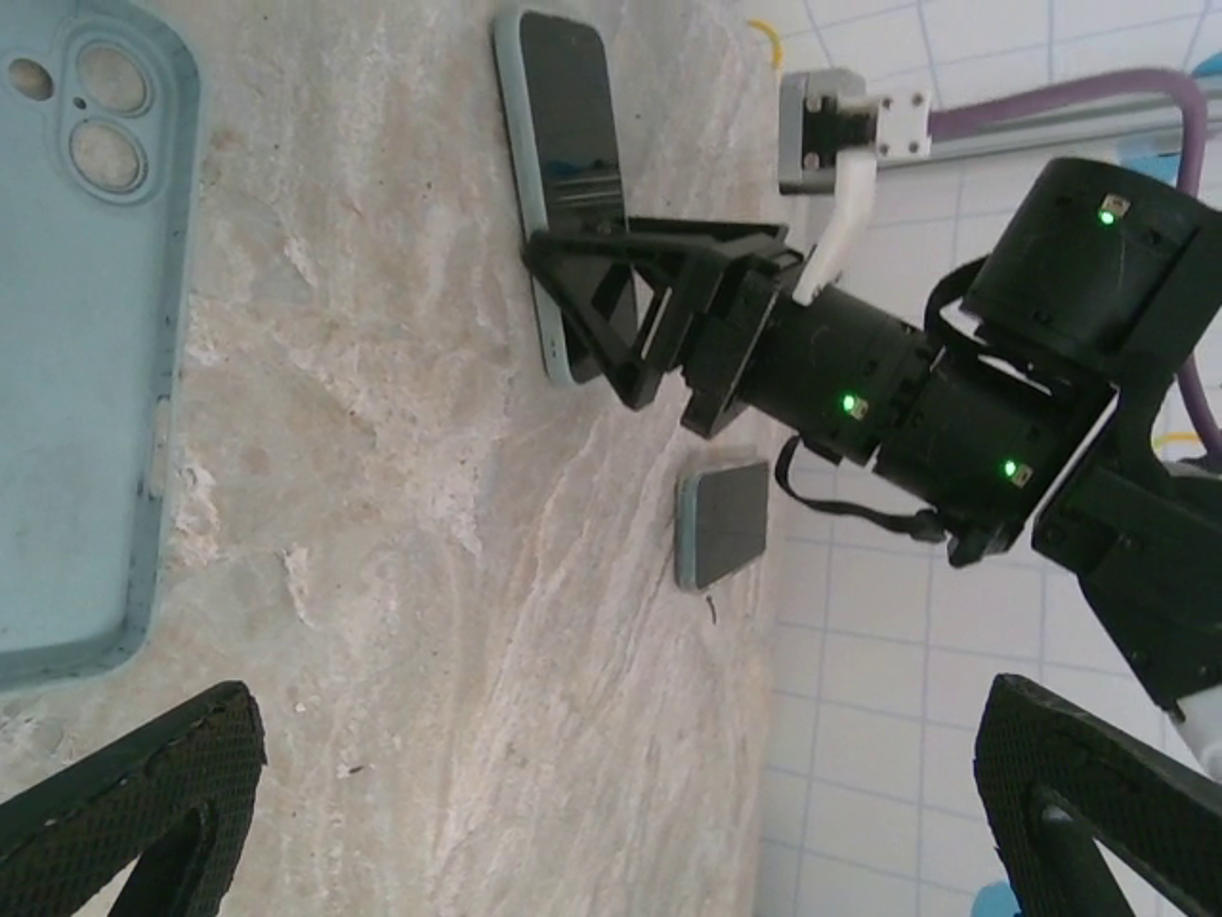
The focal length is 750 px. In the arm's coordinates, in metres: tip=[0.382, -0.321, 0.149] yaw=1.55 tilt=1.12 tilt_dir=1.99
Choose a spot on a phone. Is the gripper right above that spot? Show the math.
Phone: pixel (722, 505)
Going straight down, the gripper lands at: (51, 592)
Error right in the image ≈ 0.371 m
Error up in the image ≈ -0.028 m (as if seen from straight overhead; perspective puts the point's pixel above the landing spot)
Image right, in the arm's axes = (cos(yaw), sin(yaw)) = (cos(1.55), sin(1.55)) = (0.021, 1.000)
Image up, in the arm's axes = (-sin(yaw), cos(yaw)) = (-1.000, 0.021)
Move = error right * image right + error up * image up = 0.371 * (0.021, 1.000) + (-0.028) * (-1.000, 0.021) = (0.036, 0.370) m
New position = tip + move = (0.382, -0.321) + (0.036, 0.370) = (0.418, 0.049) m
Distance to move = sqrt(0.036^2 + 0.370^2) = 0.372 m
Lined up (within 0.02 m)? 0.372 >= 0.02, so no
